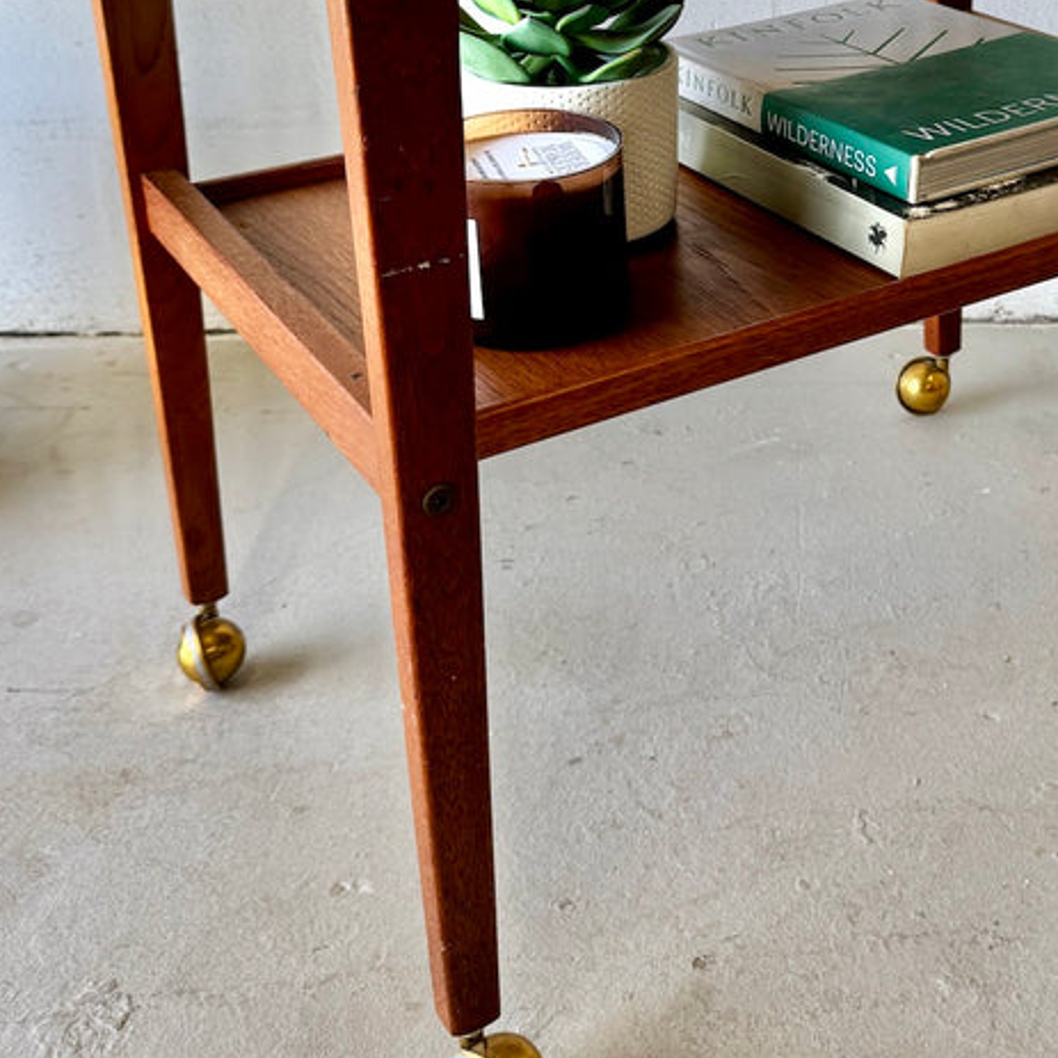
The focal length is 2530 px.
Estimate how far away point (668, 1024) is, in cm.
123.5
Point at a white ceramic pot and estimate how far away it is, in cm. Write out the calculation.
Location: (631, 119)
Edge pixels: (462, 71), (675, 167)
Apparent size = sqrt((675 - 462)^2 + (167 - 71)^2) = 234 px
Real size: about 12.3 cm
Depth = focal length * real size / apparent size = 2530 * 12.3 / 234 = 133.0 cm
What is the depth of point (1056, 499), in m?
1.67
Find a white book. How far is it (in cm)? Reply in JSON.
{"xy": [949, 215], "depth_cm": 128.4}
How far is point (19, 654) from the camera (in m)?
1.53
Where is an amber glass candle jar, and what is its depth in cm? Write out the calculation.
Location: (544, 227)
Edge pixels: (540, 113), (551, 348)
Apparent size = sqrt((551 - 540)^2 + (348 - 113)^2) = 235 px
Real size: about 11.2 cm
Depth = focal length * real size / apparent size = 2530 * 11.2 / 235 = 120.6 cm
